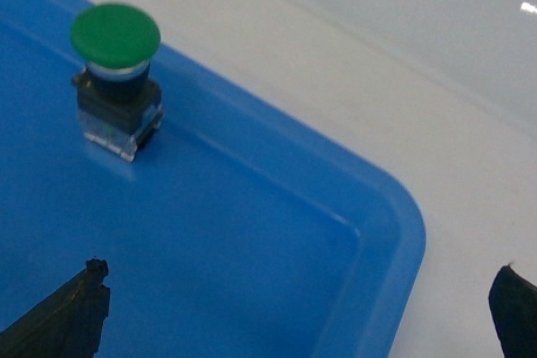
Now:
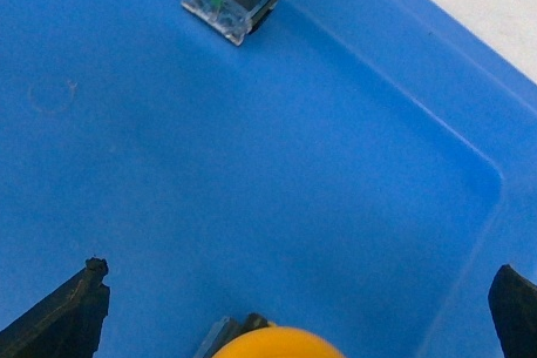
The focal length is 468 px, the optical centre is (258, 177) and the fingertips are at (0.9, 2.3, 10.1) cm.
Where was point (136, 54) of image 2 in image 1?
[47, 179]
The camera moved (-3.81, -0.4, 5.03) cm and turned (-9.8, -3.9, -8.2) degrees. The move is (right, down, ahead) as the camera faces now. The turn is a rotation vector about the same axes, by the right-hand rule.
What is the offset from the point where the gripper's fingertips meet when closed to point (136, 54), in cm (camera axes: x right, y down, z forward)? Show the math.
Same point in image 1: (47, 179)
Lens distortion: small
With the camera's turn undone = (47, 179) rotated by (9.8, 3.9, 8.2) degrees = (88, 72)
Disparity in x = 88 - 136 = -48 px
Pixels from centre = 88 - 258 = -170 px
Depth = (focal length × move right - pixels from centre × move ahead) / disparity = (468 × (-3.81) - (-170) × 5.03) / (-48) = (-1783.08 - (-855.1)) / (-48) = -927.98 / (-48) = 19.3 cm
Right of the camera = (x - centre x) × depth / focal length = (136 - 258) × 19.3 / 468 = -5.0 cm
Down from the camera = (y - centre y) × depth / focal length = (54 - 177) × 19.3 / 468 = -5.1 cm
From the fingertips = (right, down, depth) - fingertips = (-5.0, -5.1, 19.3) - (0.9, 2.3, 10.1) = (-5.9, -7.4, 9.2) cm
Is that point where the fingertips would close? no
